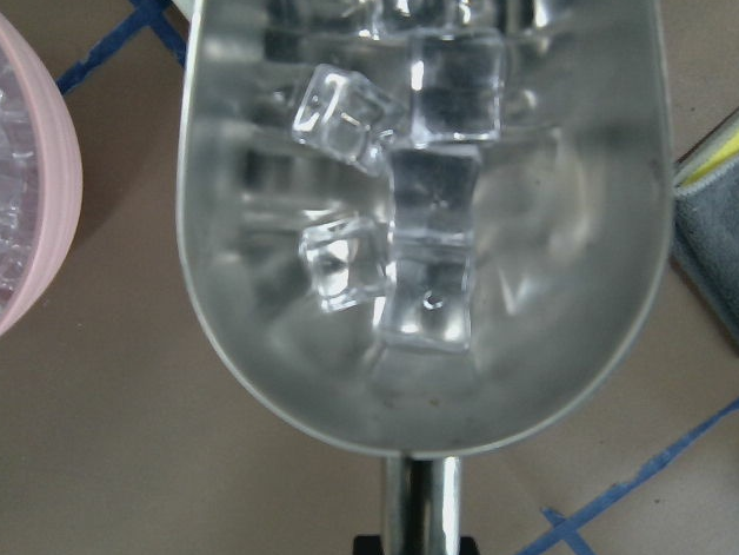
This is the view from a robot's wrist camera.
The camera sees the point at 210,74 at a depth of 0.17m.
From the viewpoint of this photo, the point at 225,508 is 0.34m away.
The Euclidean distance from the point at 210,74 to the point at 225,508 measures 0.27m.
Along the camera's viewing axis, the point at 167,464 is 0.34m out.
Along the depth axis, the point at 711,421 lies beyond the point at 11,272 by 0.08m.
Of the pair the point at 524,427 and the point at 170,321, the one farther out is the point at 170,321.
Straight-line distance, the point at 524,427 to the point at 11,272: 0.25m.
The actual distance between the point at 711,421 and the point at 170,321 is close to 0.34m.
